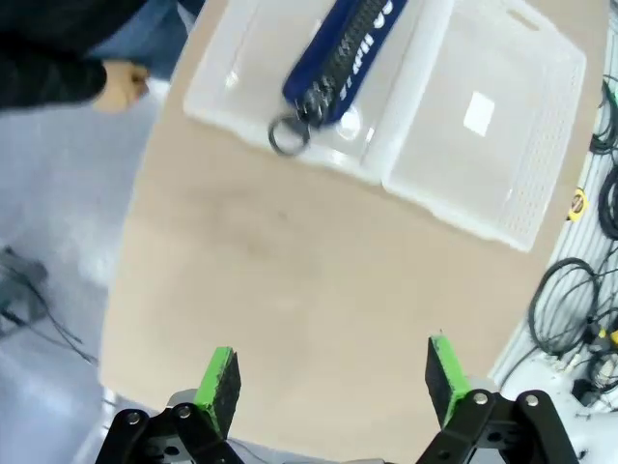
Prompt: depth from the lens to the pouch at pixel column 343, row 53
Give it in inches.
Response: Roughly 11.5 inches from the viewpoint.

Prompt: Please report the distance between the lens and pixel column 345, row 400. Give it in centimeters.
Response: Depth: 49.0 centimeters.

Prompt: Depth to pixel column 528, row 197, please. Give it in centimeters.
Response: Approximately 38.6 centimeters.

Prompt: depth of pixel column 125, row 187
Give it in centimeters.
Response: Around 126.2 centimeters.

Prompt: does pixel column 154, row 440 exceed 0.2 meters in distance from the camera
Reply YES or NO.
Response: NO.

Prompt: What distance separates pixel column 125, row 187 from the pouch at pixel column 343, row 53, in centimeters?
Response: Roughly 123.6 centimeters.

